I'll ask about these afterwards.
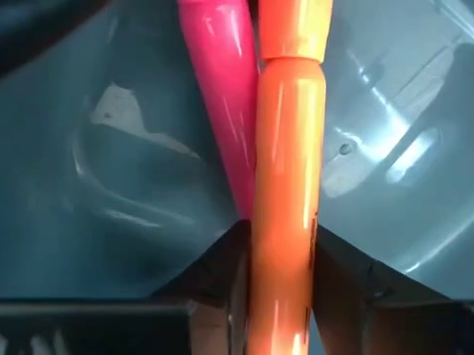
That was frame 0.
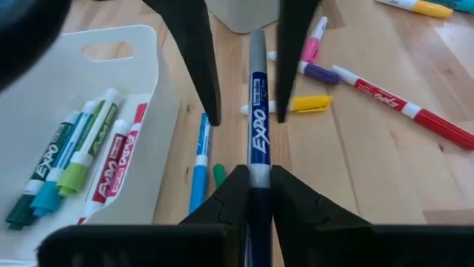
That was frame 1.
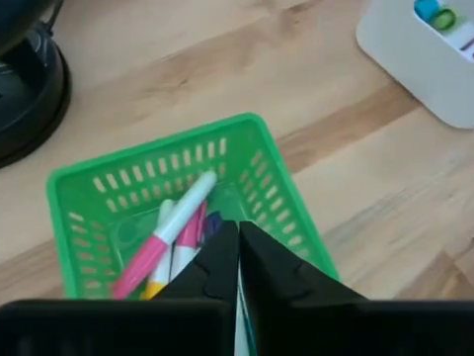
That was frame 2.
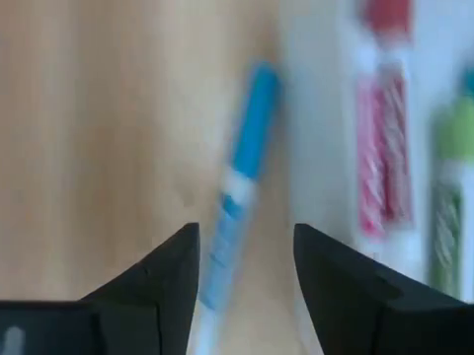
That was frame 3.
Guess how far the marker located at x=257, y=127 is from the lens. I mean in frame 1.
11.0 cm, roughly.
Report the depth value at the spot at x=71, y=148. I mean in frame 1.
The spot at x=71, y=148 sits about 23.4 cm away.
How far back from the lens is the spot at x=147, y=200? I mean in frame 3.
About 13.5 cm.
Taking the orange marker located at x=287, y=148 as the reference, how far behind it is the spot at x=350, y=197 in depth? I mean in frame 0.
That's about 5.7 cm.
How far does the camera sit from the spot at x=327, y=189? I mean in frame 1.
Roughly 19.2 cm.
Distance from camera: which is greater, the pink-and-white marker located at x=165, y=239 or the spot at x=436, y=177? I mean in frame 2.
Probably the spot at x=436, y=177.
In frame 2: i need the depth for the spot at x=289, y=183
Looks like 16.3 cm.
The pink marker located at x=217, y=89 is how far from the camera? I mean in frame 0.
Close to 8.9 cm.
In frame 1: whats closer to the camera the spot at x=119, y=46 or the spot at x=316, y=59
The spot at x=316, y=59 is closer.
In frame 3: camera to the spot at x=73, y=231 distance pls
Somewhere near 12.8 cm.
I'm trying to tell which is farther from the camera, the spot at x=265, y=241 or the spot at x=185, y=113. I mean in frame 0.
The spot at x=185, y=113, I'd say.
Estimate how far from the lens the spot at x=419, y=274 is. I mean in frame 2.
Approximately 21.3 cm.
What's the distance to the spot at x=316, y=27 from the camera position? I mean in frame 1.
I'd estimate 30.7 cm.
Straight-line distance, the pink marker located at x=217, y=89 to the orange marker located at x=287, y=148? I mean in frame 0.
Somewhere around 2.6 cm.
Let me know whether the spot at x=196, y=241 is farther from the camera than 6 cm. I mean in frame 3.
yes
